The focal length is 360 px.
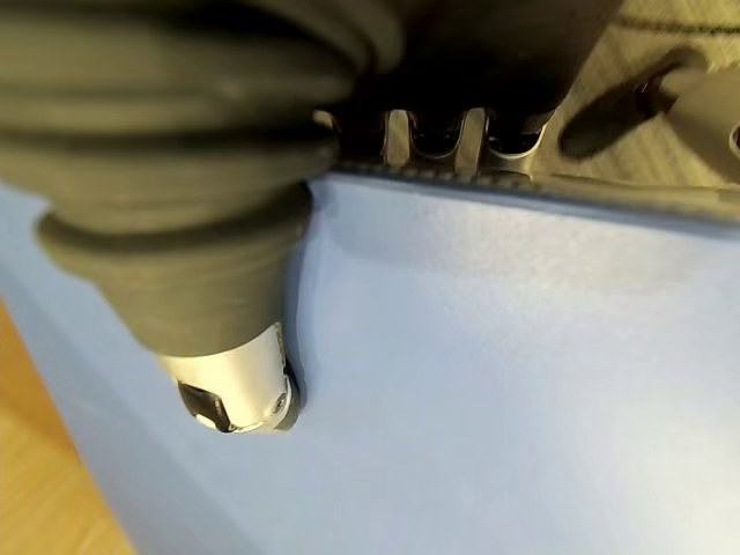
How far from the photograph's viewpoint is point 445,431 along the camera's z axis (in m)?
0.089

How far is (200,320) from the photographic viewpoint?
7.0 cm

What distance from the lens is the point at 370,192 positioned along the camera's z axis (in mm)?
66

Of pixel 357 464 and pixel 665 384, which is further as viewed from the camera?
pixel 357 464

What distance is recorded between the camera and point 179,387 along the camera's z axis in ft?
0.283

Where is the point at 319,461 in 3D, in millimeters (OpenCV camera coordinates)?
(-10, 54, 120)

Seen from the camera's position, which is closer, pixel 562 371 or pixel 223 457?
pixel 562 371

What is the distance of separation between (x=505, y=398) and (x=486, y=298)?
0.081 ft

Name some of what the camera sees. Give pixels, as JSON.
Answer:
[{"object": "blue cover", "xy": [463, 394]}]

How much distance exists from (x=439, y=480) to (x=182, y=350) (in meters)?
0.075

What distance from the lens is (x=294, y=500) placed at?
140mm

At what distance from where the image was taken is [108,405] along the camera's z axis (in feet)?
0.565

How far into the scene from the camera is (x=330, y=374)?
94mm

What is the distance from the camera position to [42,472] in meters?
0.449

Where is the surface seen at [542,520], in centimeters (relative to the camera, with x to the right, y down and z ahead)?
(5.1, 6.0, 9.8)

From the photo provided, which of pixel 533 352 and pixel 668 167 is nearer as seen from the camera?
pixel 533 352

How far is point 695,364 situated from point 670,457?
3.2cm

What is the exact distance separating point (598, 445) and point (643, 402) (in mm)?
16
